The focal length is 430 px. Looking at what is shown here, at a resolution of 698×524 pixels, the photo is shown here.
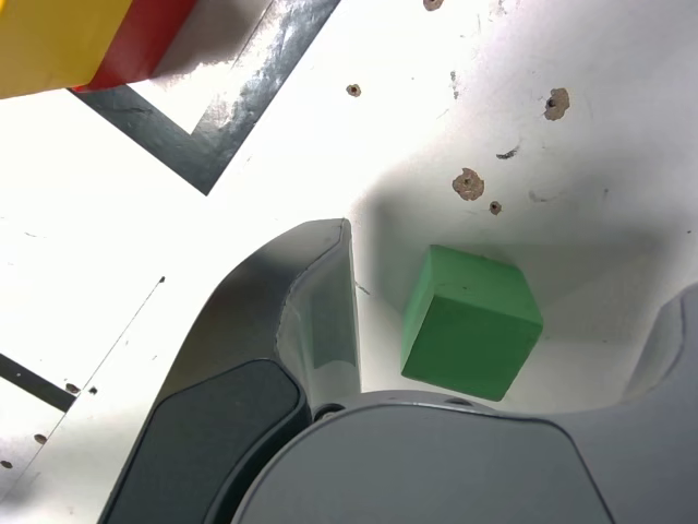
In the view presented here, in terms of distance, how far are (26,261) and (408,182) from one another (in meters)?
0.193

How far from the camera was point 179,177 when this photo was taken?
17.9cm

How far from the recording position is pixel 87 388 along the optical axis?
0.824 feet

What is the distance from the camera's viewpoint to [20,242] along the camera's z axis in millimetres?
207

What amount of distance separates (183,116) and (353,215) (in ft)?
0.256

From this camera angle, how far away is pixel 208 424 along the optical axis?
6.6 centimetres

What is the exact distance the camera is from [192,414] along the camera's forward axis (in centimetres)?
6.8

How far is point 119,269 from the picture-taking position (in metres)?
0.206

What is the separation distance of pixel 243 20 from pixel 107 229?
4.45 inches

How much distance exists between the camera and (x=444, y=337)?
152mm

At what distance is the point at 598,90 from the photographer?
0.470 feet

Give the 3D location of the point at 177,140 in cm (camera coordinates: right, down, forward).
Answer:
(-6.8, -5.0, 17.2)

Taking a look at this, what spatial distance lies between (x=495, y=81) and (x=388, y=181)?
51mm

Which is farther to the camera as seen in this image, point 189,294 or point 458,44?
point 189,294

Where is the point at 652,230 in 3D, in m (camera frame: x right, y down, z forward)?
(0.119, -0.012, 0.163)

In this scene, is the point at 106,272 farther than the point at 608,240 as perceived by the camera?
Yes

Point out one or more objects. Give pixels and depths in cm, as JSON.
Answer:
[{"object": "green cube", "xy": [472, 322], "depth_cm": 14.7}, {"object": "yellow cube", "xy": [56, 45], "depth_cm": 10.4}, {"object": "red cube", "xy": [137, 45], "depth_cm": 13.7}]

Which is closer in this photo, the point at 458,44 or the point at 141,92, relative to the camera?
the point at 458,44
